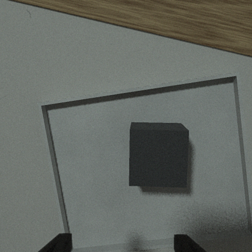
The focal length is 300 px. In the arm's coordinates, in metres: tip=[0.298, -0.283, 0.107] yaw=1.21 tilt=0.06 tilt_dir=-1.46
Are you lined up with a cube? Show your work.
Cube: at (158, 155)
Going straight down, the gripper lands at: (130, 169)
Gap right in the picture ≈ 0.020 m
Gap up in the picture ≈ 0.021 m
Picture right, in the arm's axes = (cos(yaw), sin(yaw)) = (cos(1.21), sin(1.21)) = (0.353, 0.936)
Picture up, in the arm's axes = (-sin(yaw), cos(yaw)) = (-0.936, 0.353)
Move = gap right × picture right + gap up × picture up = 0.020 × (0.353, 0.936) + 0.021 × (-0.936, 0.353) = (-0.013, 0.026) m
New position = tip + move = (0.298, -0.283) + (-0.013, 0.026) = (0.285, -0.257) m
Length of the move = √((-0.013)² + 0.026²) = 0.029 m
Lined up (within 0.02 m)? 0.029 ≥ 0.02, so no
